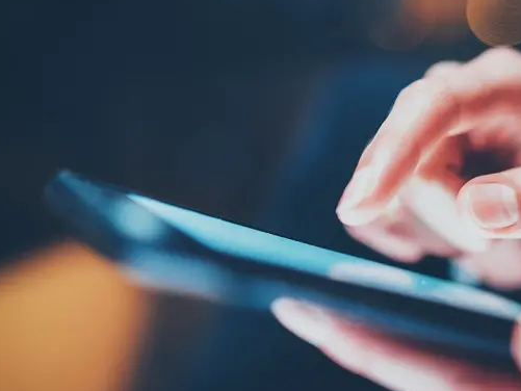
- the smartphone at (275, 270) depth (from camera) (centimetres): 26
